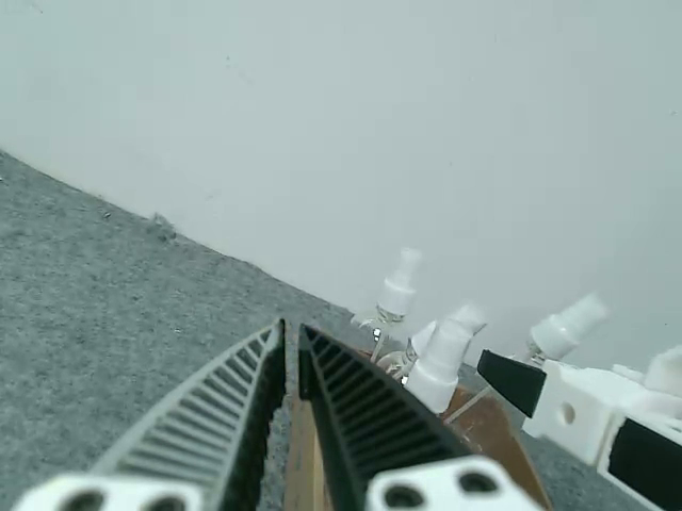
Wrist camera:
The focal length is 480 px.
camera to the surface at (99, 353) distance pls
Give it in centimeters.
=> Roughly 28.5 centimeters from the viewpoint.
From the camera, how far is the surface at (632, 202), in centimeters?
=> 43.8 centimeters or so.
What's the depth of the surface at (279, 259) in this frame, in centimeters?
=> 52.4 centimeters from the camera.
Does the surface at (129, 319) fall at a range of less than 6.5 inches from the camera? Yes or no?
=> No.
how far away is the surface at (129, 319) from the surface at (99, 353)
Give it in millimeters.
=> approx 34 millimeters
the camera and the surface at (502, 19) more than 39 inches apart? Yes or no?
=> No.
